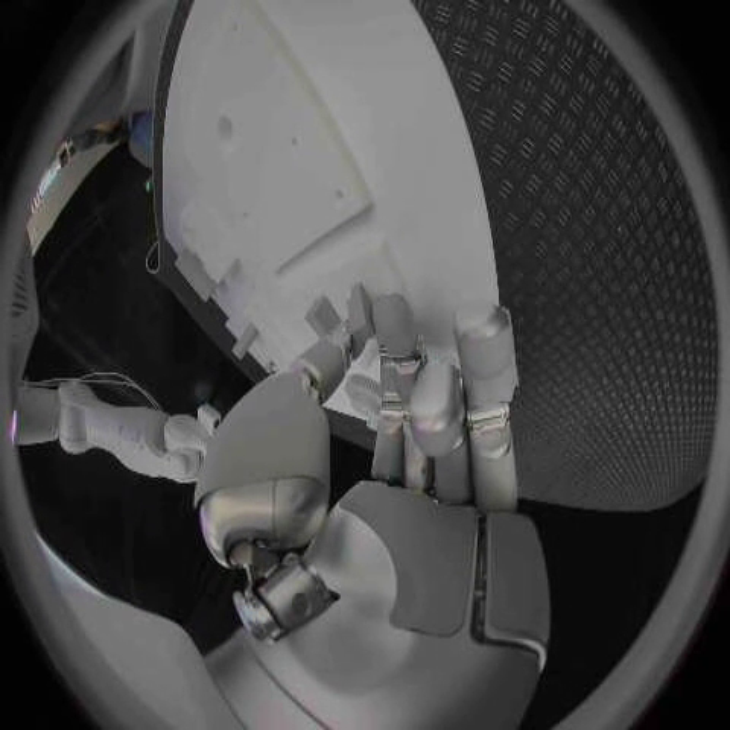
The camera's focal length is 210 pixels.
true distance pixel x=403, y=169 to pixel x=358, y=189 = 2.2 centimetres.
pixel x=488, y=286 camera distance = 9.5 centimetres.
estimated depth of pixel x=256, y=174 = 9.3 centimetres.
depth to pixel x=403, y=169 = 7.5 centimetres.
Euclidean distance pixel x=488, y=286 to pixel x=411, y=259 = 4.3 centimetres.
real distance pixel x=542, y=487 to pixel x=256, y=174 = 43.4 centimetres.
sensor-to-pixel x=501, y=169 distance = 6.0 centimetres.
